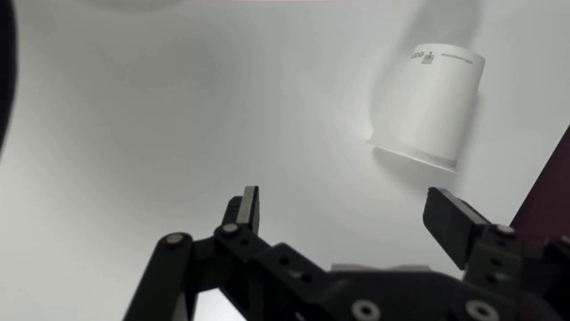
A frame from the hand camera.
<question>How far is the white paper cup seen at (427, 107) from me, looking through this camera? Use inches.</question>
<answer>Estimated at 9.1 in.</answer>
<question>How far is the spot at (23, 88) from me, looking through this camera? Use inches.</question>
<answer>Estimated at 11.7 in.</answer>
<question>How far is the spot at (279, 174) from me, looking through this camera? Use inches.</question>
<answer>Estimated at 12.5 in.</answer>
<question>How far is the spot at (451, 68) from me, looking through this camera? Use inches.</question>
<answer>Estimated at 9.0 in.</answer>
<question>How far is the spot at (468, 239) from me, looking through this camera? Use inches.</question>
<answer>Estimated at 4.8 in.</answer>
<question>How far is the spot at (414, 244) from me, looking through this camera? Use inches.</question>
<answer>Estimated at 13.3 in.</answer>
